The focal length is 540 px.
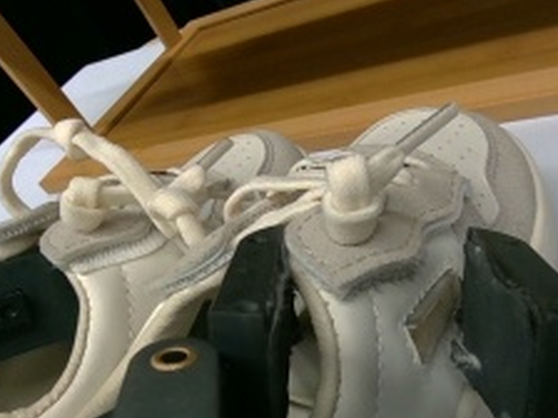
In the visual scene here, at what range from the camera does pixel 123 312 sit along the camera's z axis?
0.430 ft

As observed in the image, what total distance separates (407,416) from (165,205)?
80mm

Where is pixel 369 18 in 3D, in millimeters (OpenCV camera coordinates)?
(58, -120, 343)

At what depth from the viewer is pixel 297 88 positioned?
315mm

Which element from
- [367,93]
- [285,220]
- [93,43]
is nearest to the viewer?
[285,220]

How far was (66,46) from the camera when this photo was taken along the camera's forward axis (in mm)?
1505

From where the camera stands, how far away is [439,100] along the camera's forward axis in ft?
0.767

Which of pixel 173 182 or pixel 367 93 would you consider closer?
pixel 173 182

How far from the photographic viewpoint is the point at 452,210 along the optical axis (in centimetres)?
11.1

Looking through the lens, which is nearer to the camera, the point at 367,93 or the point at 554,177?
the point at 554,177

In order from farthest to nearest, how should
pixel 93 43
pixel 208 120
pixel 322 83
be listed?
pixel 93 43, pixel 208 120, pixel 322 83

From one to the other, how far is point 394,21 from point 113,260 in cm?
24.9

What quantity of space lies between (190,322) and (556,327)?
70 mm

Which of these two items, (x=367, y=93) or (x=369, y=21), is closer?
(x=367, y=93)

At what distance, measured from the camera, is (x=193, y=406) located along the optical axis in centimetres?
6.1

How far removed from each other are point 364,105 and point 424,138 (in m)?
0.112

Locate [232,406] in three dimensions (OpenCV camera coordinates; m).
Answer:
(-0.006, 0.028, 0.075)

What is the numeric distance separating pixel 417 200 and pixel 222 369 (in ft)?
0.196

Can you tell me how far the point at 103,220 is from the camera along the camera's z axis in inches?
5.89

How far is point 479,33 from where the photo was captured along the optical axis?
0.881 ft

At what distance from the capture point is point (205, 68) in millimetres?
412

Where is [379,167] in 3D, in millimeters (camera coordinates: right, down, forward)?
(18, -7, 97)

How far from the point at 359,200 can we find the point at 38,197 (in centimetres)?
34.2
